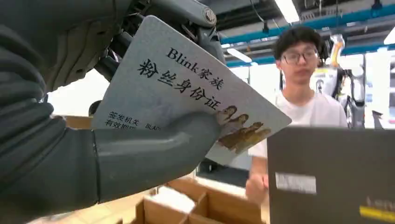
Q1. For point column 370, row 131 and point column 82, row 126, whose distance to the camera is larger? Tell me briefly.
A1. The more distant is point column 82, row 126.

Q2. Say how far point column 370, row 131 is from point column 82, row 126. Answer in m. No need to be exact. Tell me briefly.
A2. I'd say 1.23m.

